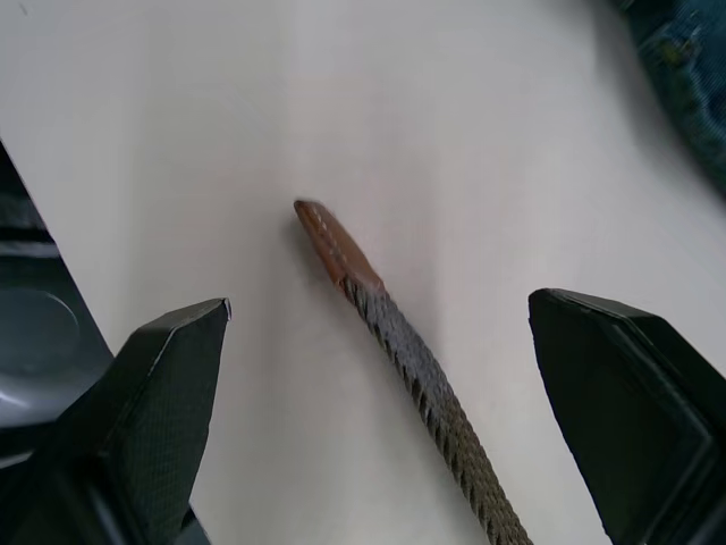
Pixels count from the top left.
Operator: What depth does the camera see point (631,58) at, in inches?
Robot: 7.1
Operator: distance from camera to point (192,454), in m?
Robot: 0.076
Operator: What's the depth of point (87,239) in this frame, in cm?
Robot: 16.0
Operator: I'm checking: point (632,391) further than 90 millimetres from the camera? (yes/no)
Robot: no
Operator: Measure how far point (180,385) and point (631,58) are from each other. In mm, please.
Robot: 207
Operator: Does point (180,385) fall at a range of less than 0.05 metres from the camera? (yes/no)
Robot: no
